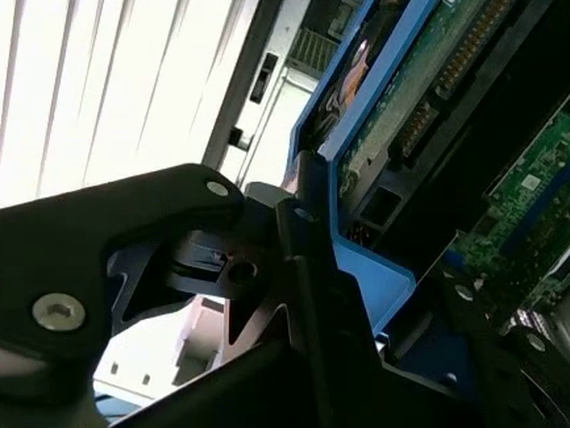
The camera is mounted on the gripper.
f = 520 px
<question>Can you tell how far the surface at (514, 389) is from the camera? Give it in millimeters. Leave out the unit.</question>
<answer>90</answer>
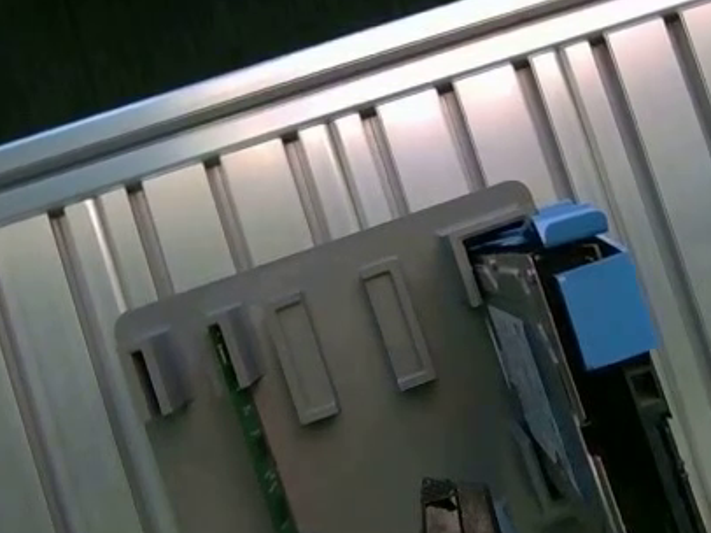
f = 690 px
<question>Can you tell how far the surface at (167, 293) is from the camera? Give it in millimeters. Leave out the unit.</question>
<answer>342</answer>
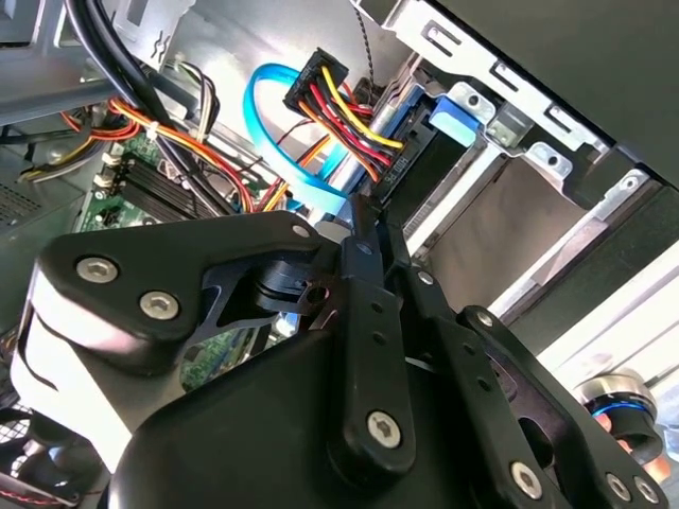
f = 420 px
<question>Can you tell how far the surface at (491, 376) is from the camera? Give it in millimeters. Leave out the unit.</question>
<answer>88</answer>
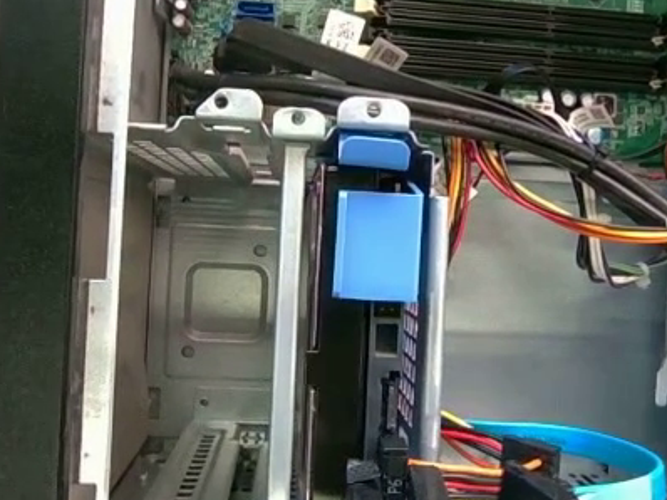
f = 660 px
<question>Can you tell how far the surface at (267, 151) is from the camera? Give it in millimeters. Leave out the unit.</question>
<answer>197</answer>
